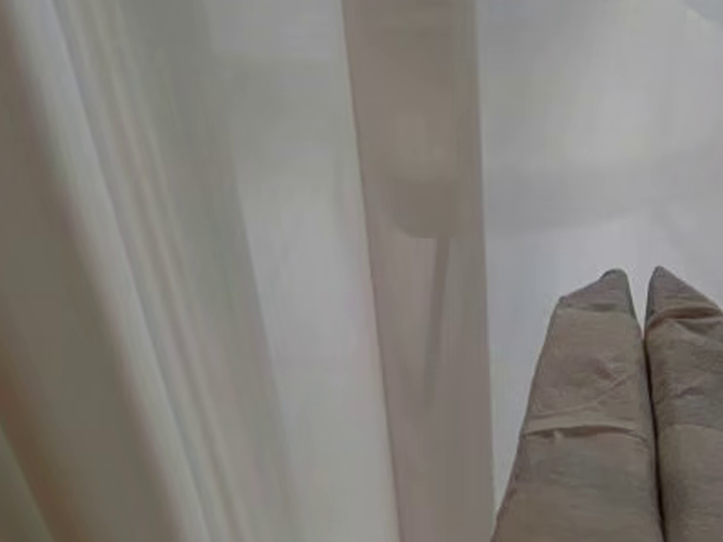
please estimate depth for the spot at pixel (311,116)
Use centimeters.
42.4 cm
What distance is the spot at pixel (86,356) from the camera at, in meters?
0.487 m
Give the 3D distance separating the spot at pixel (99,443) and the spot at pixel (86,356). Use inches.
1.8 in
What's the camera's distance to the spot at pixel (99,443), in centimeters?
50.8 cm
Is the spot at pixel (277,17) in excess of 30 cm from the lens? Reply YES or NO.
YES
